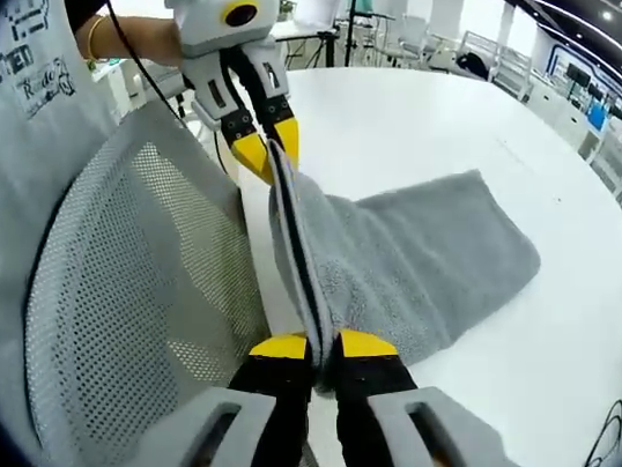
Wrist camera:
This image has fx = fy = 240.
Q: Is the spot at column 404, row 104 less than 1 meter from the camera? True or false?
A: True.
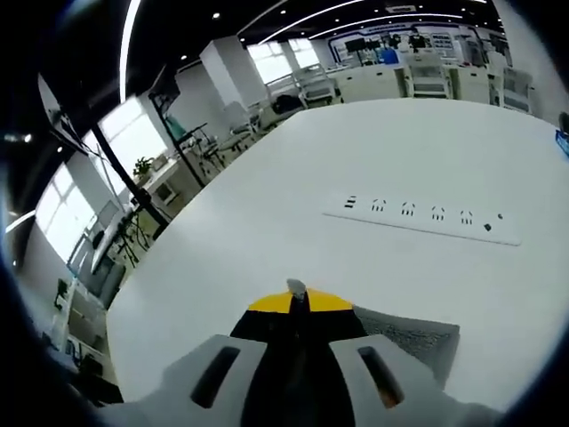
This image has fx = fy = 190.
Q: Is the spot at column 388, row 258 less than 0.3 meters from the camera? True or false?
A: True.
